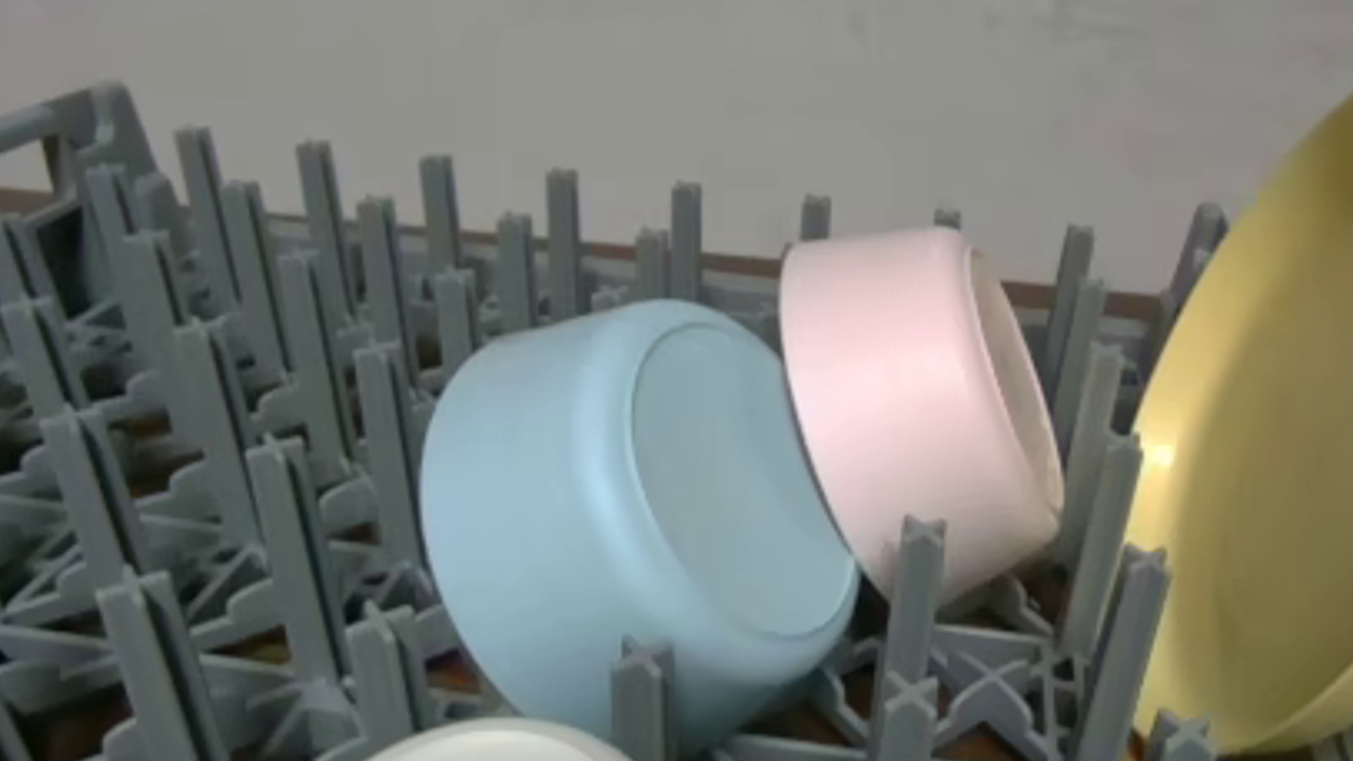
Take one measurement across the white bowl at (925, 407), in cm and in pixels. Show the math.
Physical size: about 10.2 cm
Opposite edges: (861, 236), (981, 581)
Size in the image = sqrt((981 - 861)^2 + (581 - 236)^2) = 365 px
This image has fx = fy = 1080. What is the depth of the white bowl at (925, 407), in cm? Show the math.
Depth = focal length * physical size / size in the image = 1080 * 10.2 / 365 = 30.2 cm
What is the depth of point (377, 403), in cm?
31.2
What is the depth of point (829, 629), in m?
0.266
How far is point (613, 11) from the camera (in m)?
0.553
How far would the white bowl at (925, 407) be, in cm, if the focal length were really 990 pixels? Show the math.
Depth = focal length * physical size / size in the image = 990 * 10.2 / 365 = 27.7 cm
